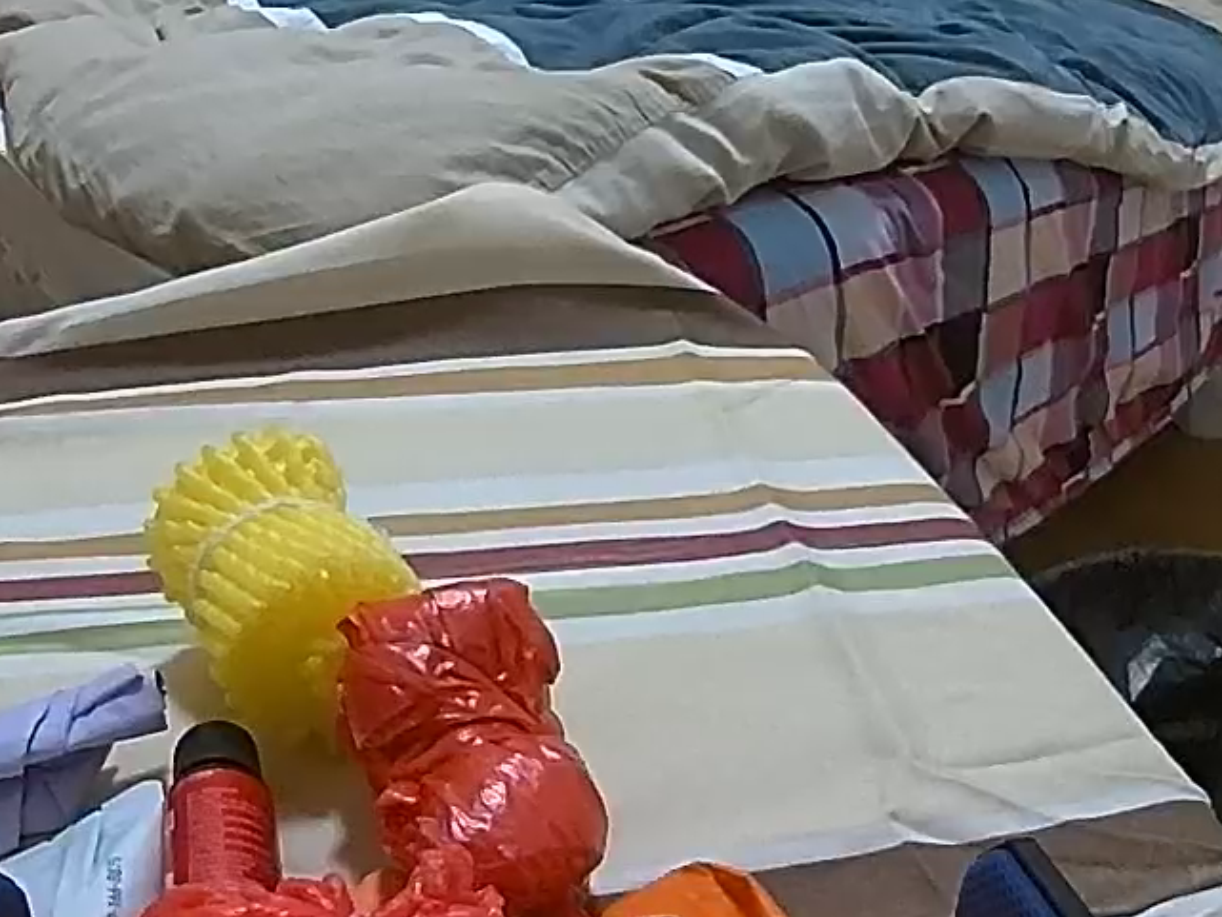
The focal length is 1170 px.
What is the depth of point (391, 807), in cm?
20.6
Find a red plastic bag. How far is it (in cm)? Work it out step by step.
Position in the image: (445, 685)
Edge pixels: (375, 801), (565, 743)
Apparent span = √((565 − 375)² + (801 − 743)²) = 199 px
True span ≈ 3.8 cm
Distance from the camera = focal length × true span ÷ apparent span = 1170 × 3.8 ÷ 199 = 22.3 cm
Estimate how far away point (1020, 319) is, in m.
0.843
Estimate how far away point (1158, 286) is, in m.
1.033
